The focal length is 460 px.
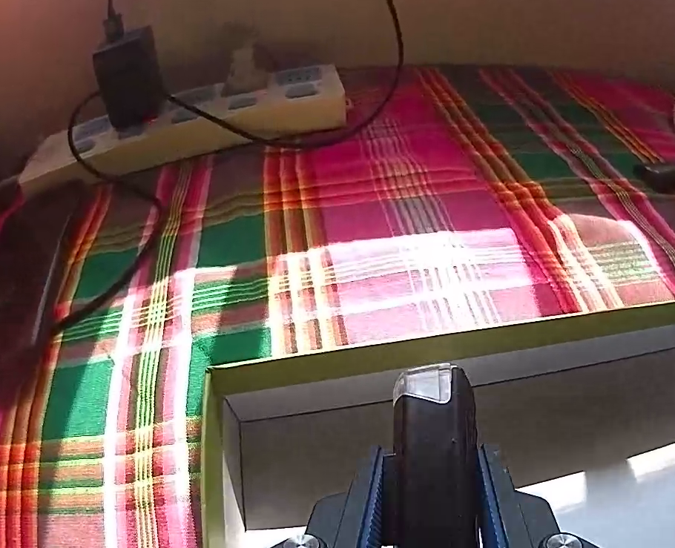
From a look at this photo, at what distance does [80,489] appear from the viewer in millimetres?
145

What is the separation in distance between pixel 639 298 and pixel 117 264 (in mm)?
270

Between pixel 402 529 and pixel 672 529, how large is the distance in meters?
0.107

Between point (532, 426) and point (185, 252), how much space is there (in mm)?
184

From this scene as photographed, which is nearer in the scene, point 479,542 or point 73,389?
point 479,542

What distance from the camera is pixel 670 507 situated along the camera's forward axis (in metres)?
0.114

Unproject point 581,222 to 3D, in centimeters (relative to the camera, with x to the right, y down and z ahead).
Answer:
(13.2, -3.2, 22.6)

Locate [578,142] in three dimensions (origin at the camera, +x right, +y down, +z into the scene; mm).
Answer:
(173, -105, 298)

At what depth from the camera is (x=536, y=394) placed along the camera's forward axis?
154 mm

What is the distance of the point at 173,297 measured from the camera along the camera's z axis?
209mm

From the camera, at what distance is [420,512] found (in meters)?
0.091

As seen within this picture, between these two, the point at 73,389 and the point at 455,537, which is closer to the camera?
the point at 455,537

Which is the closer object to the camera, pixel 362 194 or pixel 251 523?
pixel 251 523

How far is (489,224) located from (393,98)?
0.559ft

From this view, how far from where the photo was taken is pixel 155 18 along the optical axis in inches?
13.40

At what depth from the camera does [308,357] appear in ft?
0.456

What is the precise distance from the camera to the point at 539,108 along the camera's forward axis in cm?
33.8

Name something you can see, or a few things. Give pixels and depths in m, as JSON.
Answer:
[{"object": "open box", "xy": [504, 342], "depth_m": 0.144}]
